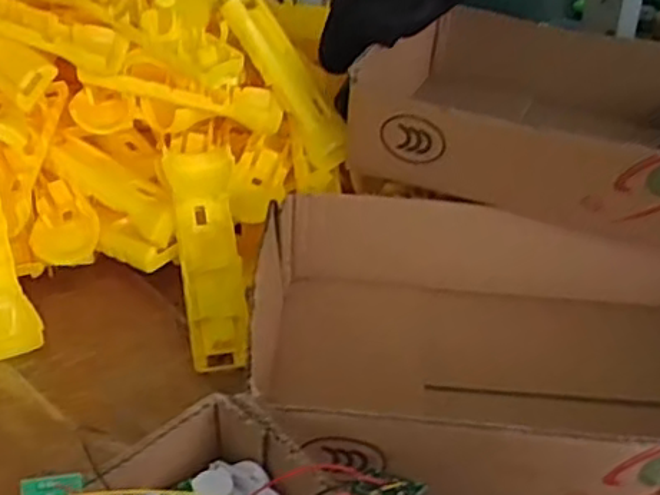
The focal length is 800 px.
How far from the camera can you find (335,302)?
21.70 inches

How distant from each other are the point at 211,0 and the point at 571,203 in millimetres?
351

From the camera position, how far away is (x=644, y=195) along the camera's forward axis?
51.1 cm

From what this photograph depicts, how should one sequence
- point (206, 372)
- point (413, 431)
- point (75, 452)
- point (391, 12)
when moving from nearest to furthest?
point (413, 431) → point (75, 452) → point (206, 372) → point (391, 12)

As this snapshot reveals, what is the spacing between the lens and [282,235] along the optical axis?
0.571 metres

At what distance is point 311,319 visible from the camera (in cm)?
55.1

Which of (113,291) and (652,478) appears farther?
(113,291)

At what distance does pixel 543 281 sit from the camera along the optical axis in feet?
1.921

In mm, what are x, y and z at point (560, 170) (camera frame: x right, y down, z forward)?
(150, -50, 526)

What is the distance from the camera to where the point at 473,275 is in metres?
0.589

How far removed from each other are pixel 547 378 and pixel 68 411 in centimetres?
44.4

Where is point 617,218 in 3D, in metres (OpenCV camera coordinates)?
(0.189, -0.019, 0.532)

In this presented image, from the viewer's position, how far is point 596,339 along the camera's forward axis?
68.6 centimetres

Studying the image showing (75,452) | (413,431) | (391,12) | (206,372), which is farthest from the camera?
(391,12)

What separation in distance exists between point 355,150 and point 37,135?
256mm

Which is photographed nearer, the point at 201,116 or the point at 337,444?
the point at 337,444

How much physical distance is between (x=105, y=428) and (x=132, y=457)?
12.9cm

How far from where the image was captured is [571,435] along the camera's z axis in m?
0.403

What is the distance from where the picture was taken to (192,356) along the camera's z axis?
0.539 metres

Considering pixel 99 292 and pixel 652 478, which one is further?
pixel 99 292

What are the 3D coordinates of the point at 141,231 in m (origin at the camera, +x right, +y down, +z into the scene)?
(-0.139, -0.012, 0.581)

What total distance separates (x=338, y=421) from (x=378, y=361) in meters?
0.124

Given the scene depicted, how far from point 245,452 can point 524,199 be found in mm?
272
